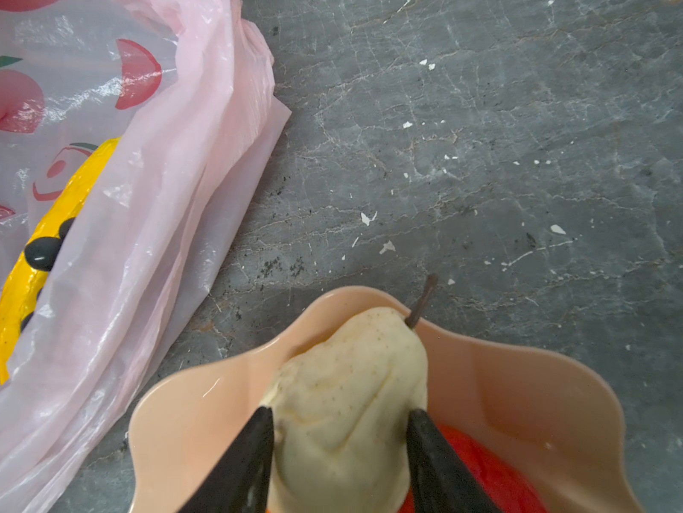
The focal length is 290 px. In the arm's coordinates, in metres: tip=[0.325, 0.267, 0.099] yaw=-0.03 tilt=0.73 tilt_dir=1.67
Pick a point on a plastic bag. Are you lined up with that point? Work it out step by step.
Plastic bag: at (149, 237)
Where the gripper would land, going straight down: (337, 420)
Gap right in the picture: about -0.089 m
Gap up in the picture: about 0.066 m
Picture right, in the arm's axes = (cos(yaw), sin(yaw)) = (cos(-0.03), sin(-0.03)) = (1.000, -0.030)
Picture up, in the arm's axes = (-sin(yaw), cos(yaw)) = (0.030, 1.000)
Move = gap right * picture right + gap up * picture up = -0.089 * (1.000, -0.030) + 0.066 * (0.030, 1.000) = (-0.087, 0.069) m
New position = tip + move = (0.325, 0.267) + (-0.087, 0.069) = (0.238, 0.336) m
Distance to move = sqrt((-0.087)^2 + 0.069^2) = 0.111 m
Lined up (within 0.02 m)? 0.111 >= 0.02, so no
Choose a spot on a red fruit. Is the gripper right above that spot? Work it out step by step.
Red fruit: at (1, 102)
Where the gripper would land, going straight down: (337, 420)
Gap right in the picture: about -0.269 m
Gap up in the picture: about 0.191 m
Picture right, in the arm's axes = (cos(yaw), sin(yaw)) = (cos(-0.03), sin(-0.03)) = (1.000, -0.030)
Picture up, in the arm's axes = (-sin(yaw), cos(yaw)) = (0.030, 1.000)
Move = gap right * picture right + gap up * picture up = -0.269 * (1.000, -0.030) + 0.191 * (0.030, 1.000) = (-0.263, 0.199) m
New position = tip + move = (0.325, 0.267) + (-0.263, 0.199) = (0.062, 0.466) m
Distance to move = sqrt((-0.263)^2 + 0.199^2) = 0.330 m
Lined up (within 0.02 m)? 0.330 >= 0.02, so no
